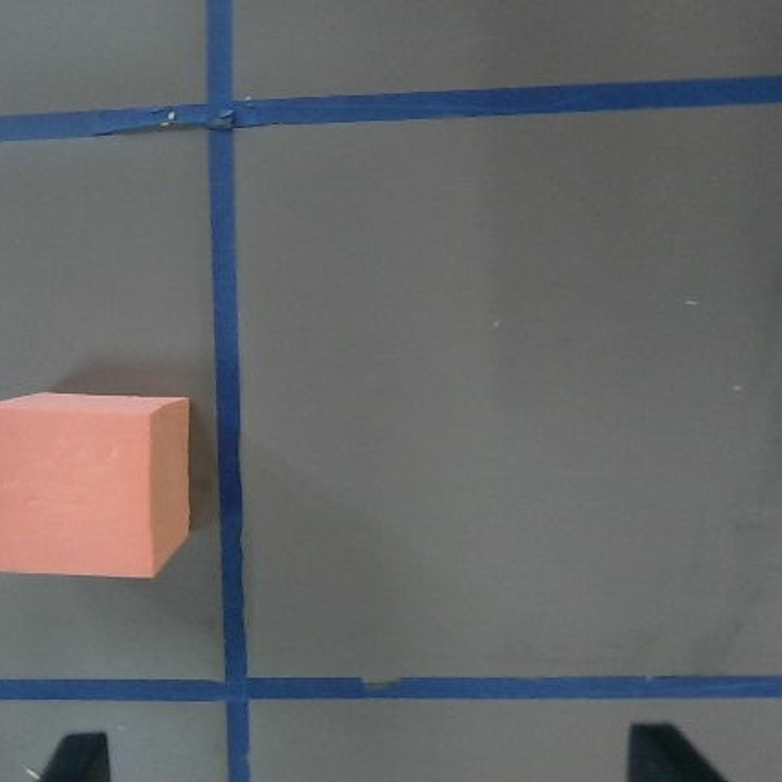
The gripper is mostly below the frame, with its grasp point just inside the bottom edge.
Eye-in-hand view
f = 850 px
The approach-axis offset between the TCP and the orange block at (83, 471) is 13.5 cm.
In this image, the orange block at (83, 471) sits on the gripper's left.
